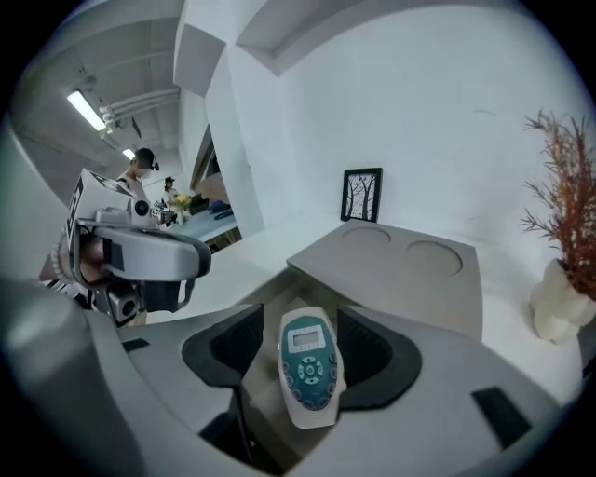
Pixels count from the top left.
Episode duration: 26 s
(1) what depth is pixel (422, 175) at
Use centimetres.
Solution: 25.3
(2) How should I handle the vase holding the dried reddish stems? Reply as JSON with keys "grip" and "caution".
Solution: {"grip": "hold the vase body gently and keep it upright", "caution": "avoid brushing the dried stems, they may be brittle"}
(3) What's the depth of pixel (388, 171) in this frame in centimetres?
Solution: 30.9
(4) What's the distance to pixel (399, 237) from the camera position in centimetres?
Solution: 20.4
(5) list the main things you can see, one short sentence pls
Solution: I can see gripper jaws, a handheld keypad device with a small screen, a grey board, a framed tree picture, a pale vase with dried stems, and people in the background.
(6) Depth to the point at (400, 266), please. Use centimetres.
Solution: 15.4
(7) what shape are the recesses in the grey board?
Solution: Round, like shallow circles.
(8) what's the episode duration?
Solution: The episode duration is 26 s.
